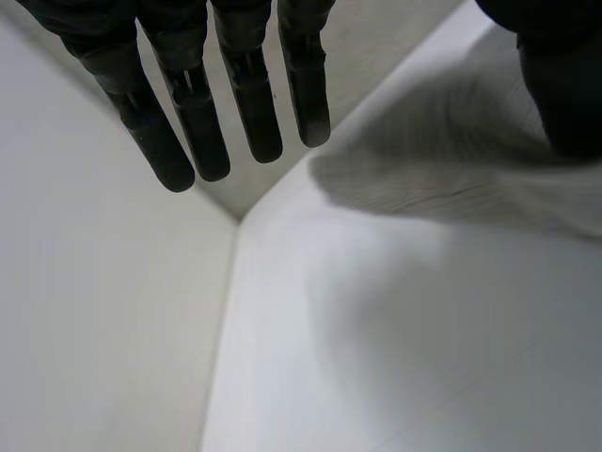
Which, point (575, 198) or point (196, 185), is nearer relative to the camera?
point (575, 198)

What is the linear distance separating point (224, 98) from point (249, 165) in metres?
0.119

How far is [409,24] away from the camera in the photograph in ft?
1.909

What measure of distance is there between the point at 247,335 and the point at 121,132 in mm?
403

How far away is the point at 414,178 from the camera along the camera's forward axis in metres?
0.299

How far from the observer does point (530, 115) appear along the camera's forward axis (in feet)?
0.776

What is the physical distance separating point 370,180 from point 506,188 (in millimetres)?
161

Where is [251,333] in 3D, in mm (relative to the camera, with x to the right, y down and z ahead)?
(-49, 101, 358)

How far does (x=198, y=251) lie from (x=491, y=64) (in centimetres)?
41.0

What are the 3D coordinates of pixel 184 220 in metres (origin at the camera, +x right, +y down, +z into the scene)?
(-0.174, -0.012, 0.549)

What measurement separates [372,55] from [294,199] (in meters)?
0.283

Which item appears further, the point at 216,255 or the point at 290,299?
the point at 216,255

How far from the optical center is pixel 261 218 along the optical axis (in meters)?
0.581

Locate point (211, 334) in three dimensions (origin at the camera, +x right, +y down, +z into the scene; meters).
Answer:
(-0.103, 0.120, 0.418)

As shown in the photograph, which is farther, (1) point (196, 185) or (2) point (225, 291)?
(1) point (196, 185)

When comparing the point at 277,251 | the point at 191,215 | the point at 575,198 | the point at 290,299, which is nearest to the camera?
the point at 575,198

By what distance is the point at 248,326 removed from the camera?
0.372m

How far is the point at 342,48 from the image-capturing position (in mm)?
589

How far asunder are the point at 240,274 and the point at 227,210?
0.222 meters

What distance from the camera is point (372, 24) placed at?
0.577 m

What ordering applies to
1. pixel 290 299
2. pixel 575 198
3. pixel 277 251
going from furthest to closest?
pixel 277 251 → pixel 290 299 → pixel 575 198

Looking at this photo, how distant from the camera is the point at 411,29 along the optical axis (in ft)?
1.921

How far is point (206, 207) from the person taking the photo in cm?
63.3
